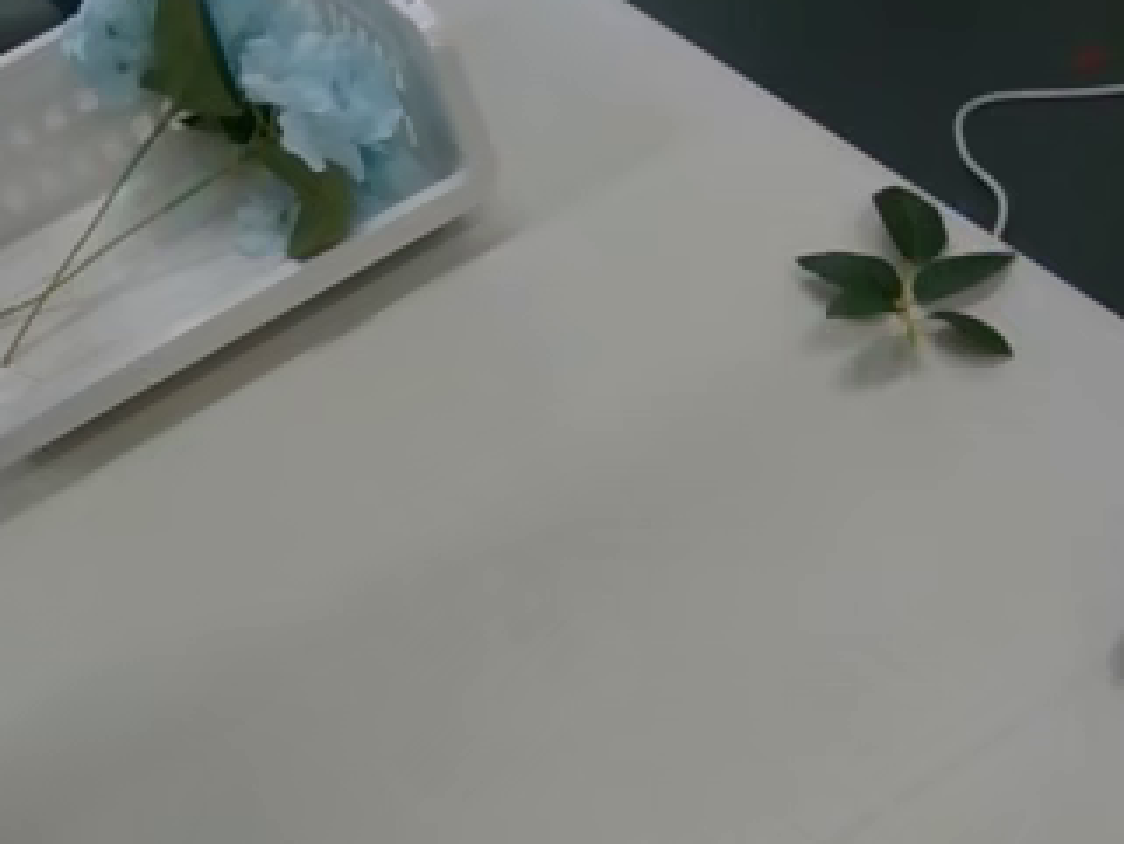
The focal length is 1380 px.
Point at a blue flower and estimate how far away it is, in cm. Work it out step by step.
Pixel: (110, 36)
Opposite edges: (83, 7), (152, 22)
Apparent size = √((152 − 83)² + (22 − 7)²) = 71 px
True size ≈ 4.1 cm
Distance from the camera = focal length × true size ÷ apparent size = 1380 × 4.1 ÷ 71 = 79.7 cm
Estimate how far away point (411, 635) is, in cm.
64.3
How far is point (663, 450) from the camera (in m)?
0.679
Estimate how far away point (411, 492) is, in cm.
70.3
